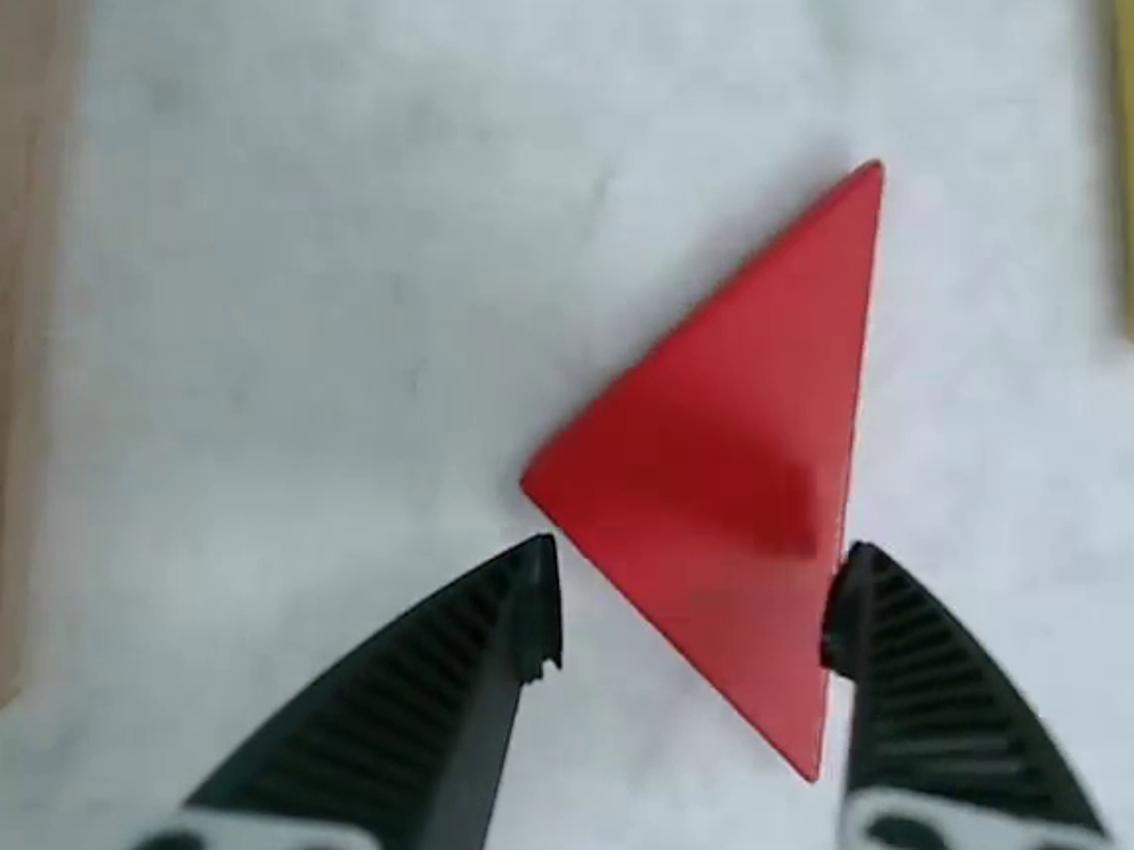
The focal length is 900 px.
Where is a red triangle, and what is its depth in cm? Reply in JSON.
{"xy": [724, 454], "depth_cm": 14.1}
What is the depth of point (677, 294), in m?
0.138
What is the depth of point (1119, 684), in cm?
15.0
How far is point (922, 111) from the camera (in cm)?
13.2
